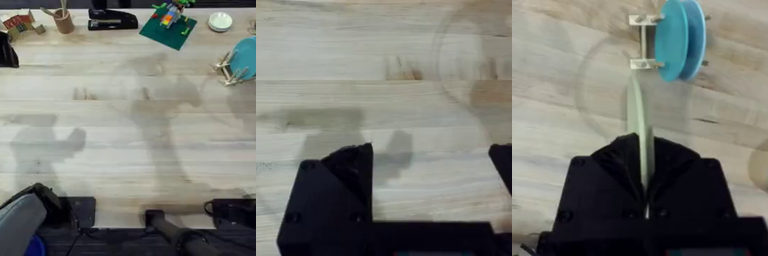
Query: Where along the depth axis is the point at (481, 183), counting from the camera?
Result: The point at (481, 183) sits about 53.6 cm away.
Query: The bare table @ (289, 64): less than 60 cm from camera? (Y/N)
Result: Y
Query: Find the depth of the point at (503, 200).
Result: Roughly 54.9 cm from the viewpoint.
Query: Along the viewing direction, how far away is the point at (375, 185)?
Result: Depth: 48.1 cm.
Query: How far off is the bare table @ (289, 64) from the point at (375, 111)?
Result: roughly 17.3 cm
